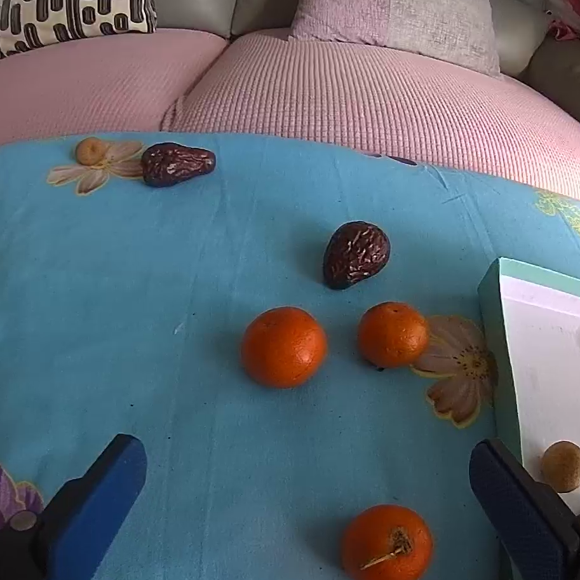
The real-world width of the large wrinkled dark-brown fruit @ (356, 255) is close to 41 mm.
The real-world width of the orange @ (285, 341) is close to 39 mm.
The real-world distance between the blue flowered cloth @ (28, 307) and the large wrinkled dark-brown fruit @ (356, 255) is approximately 194 mm.
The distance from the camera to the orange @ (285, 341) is 169 mm.
